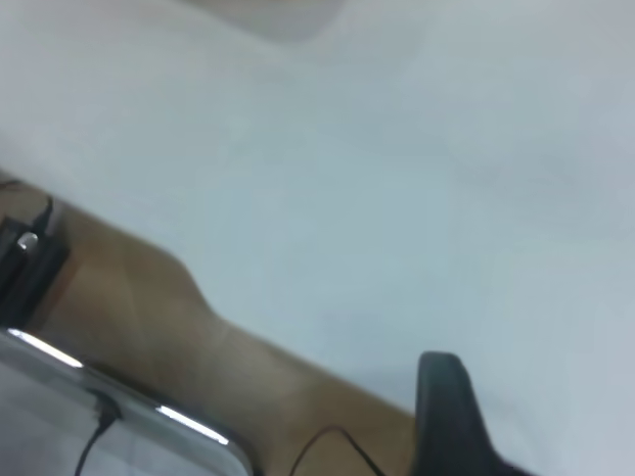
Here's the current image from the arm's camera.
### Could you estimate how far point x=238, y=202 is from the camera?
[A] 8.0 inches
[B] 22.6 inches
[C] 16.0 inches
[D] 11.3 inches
C

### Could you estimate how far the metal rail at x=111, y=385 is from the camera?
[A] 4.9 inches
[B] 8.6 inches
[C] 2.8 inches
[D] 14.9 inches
D

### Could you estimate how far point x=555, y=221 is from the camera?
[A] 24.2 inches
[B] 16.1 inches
B

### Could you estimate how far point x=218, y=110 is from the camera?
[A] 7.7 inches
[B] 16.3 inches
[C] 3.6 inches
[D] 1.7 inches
B

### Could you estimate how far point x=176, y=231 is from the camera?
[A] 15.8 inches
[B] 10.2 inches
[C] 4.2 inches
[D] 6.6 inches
A

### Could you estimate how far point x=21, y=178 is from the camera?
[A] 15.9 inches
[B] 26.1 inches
A

